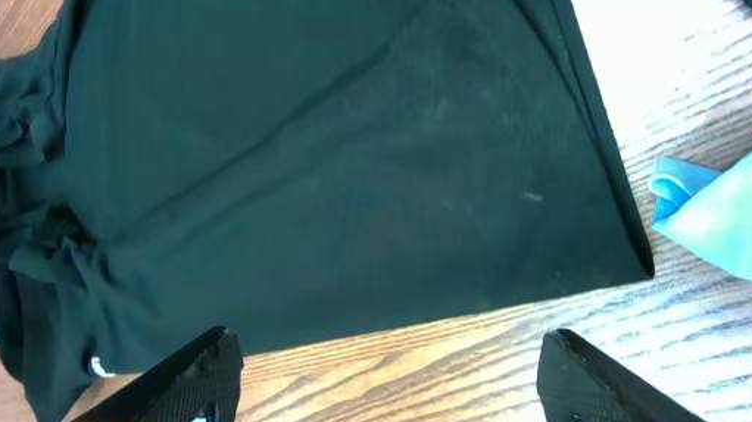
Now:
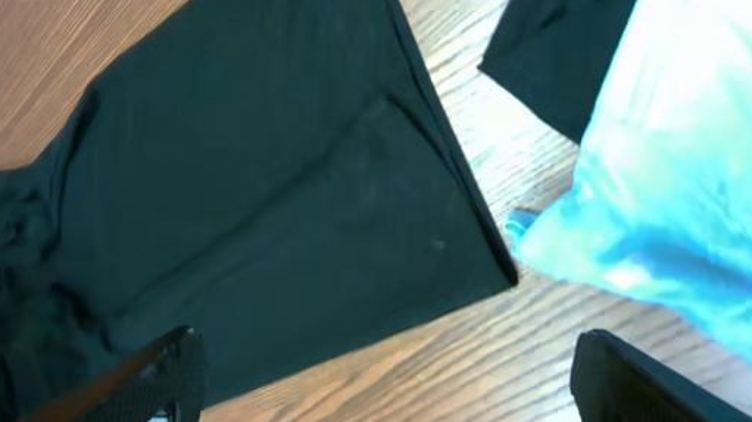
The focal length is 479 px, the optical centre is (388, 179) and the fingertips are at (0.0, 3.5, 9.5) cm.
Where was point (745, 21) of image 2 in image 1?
out of view
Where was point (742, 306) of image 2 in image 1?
out of view
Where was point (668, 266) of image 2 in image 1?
out of view
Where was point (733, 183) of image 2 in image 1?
out of view
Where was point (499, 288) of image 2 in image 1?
[623, 278]
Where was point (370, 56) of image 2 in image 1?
out of view
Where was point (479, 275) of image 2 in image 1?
[592, 253]
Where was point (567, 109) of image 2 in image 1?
out of view
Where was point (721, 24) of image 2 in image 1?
out of view
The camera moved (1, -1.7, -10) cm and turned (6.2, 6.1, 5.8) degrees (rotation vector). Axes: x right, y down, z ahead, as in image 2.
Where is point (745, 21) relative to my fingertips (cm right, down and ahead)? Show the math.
In image 1: out of view, so can't triangulate
Depth by eye: about 23.0 cm
Right of the camera: about 17.4 cm
Down from the camera: about -7.7 cm
From the fingertips = (right, down, depth) - fingertips = (17.4, -7.7, 23.0) - (0.0, 3.5, 9.5) = (17.4, -11.2, 13.5) cm
Would the fingertips close on that exact spot? no
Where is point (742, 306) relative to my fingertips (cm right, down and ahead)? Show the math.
In image 1: out of view, so can't triangulate
Depth by eye: about 23.3 cm
Right of the camera: about 17.4 cm
Down from the camera: about 6.3 cm
From the fingertips = (right, down, depth) - fingertips = (17.4, 6.3, 23.3) - (0.0, 3.5, 9.5) = (17.4, 2.8, 13.8) cm
Would the fingertips close on that exact spot? no
